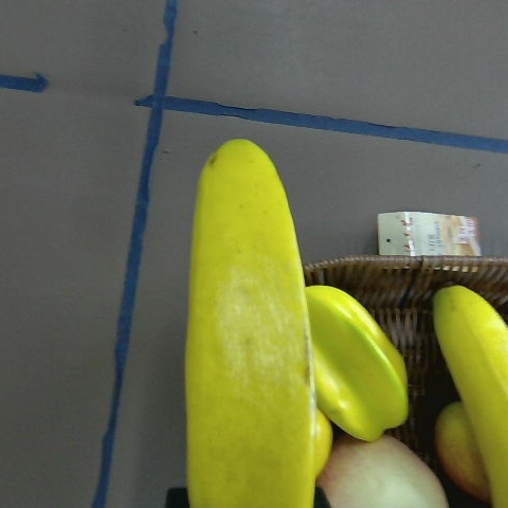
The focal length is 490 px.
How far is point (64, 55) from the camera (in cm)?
38.1
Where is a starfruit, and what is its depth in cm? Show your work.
Pixel: (358, 360)
Endpoints: (352, 297), (367, 441)
Apparent size = √((367 − 352)² + (441 − 297)²) = 145 px
Actual size ≈ 8.7 cm
Distance = focal length × actual size ÷ apparent size = 490 × 8.7 ÷ 145 = 29.4 cm
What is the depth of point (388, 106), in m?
0.371
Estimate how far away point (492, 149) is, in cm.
36.6
